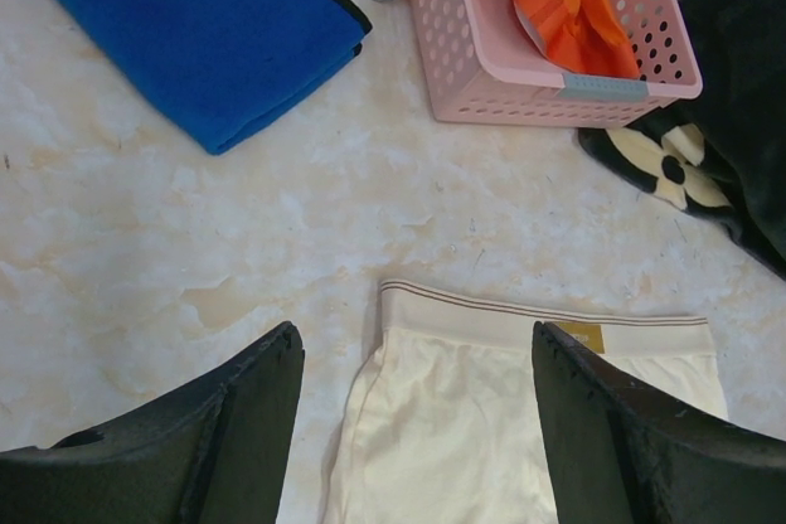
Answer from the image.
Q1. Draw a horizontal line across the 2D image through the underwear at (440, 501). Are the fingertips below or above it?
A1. Above.

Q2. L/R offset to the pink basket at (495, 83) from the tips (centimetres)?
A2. 5.0 centimetres to the right.

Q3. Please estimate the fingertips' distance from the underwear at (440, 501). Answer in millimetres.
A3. 233 millimetres.

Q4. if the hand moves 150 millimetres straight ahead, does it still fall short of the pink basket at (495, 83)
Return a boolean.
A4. True

